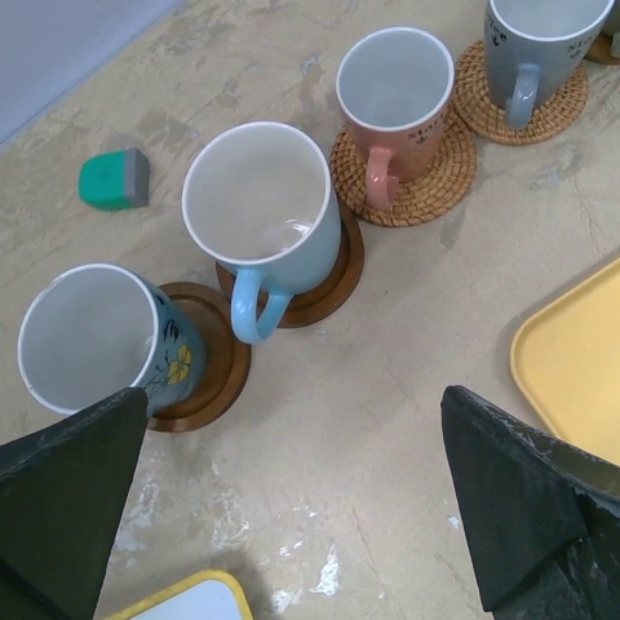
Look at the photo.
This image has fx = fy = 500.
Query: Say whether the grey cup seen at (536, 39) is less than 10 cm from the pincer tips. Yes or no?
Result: no
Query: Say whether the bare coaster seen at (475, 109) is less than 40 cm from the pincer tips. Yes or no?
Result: yes
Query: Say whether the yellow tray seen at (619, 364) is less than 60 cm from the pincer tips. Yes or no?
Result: yes
